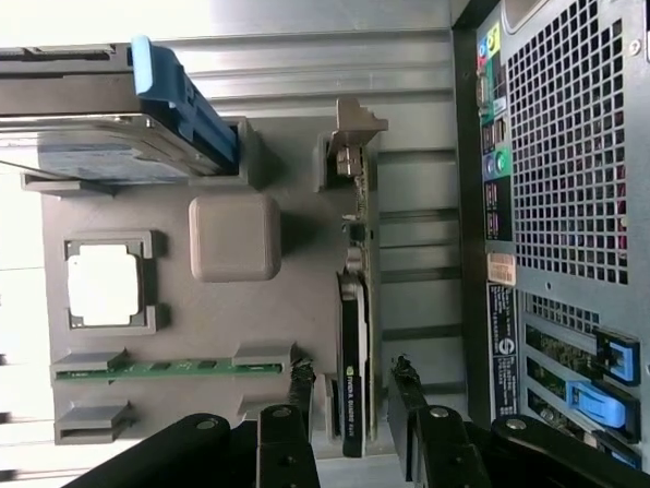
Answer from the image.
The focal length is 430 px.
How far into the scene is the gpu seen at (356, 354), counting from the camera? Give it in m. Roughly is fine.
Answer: 0.21 metres
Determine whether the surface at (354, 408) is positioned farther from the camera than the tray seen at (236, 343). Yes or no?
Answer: no
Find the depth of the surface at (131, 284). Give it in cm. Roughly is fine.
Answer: 27 centimetres
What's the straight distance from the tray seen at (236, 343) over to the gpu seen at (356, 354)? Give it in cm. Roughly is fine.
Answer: 11 centimetres
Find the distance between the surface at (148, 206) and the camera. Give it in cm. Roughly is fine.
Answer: 28 centimetres
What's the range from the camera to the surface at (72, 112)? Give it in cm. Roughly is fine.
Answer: 13 centimetres
